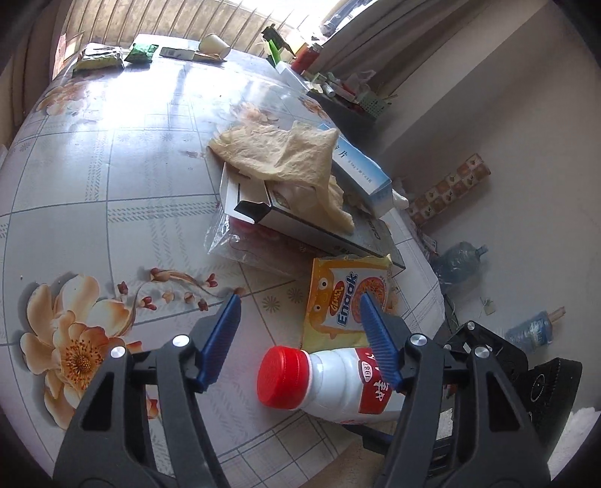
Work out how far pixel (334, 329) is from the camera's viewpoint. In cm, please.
17.6 cm.

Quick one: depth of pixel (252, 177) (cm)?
21.2 cm.

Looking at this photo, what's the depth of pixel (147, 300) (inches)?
4.8 in.

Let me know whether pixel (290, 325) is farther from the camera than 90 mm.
Yes.

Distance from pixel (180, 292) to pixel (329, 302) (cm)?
11.3 cm.

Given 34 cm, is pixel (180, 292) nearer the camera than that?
Yes.

